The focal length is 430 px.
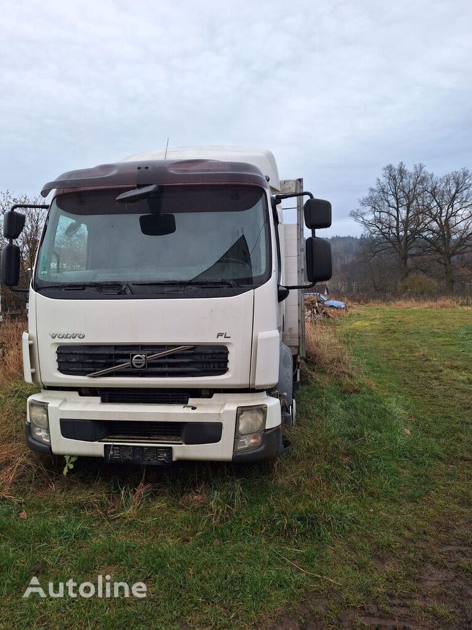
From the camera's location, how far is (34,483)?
366 cm

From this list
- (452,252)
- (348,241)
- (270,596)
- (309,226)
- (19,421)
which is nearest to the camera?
(270,596)

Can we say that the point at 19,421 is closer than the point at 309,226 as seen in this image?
No

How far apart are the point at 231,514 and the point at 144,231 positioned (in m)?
2.31

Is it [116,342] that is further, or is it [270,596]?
[116,342]

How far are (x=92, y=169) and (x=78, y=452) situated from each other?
2310mm

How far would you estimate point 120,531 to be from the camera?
3.09 meters

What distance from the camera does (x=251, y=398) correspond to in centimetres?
331

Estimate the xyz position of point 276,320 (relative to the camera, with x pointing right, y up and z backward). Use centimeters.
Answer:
(33, -5, -351)

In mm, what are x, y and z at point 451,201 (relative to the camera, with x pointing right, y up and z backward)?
(18197, 9579, -36469)

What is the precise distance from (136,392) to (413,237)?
3903 centimetres

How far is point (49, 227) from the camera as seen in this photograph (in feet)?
11.9

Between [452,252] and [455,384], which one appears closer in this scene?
[455,384]

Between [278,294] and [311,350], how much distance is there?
484 cm

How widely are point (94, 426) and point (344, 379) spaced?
4.72 metres

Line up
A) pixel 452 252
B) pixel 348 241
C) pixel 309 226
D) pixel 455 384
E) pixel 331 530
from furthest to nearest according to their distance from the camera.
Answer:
pixel 348 241, pixel 452 252, pixel 455 384, pixel 309 226, pixel 331 530

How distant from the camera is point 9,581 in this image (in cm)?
257

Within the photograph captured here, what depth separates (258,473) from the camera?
3.73m

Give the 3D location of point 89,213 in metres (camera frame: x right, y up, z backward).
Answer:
(-1.22, 0.84, -3.60)

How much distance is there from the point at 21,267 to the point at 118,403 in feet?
27.6

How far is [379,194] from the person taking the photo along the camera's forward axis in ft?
135

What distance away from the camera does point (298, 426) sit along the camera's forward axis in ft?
15.8

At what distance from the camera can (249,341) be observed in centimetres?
321
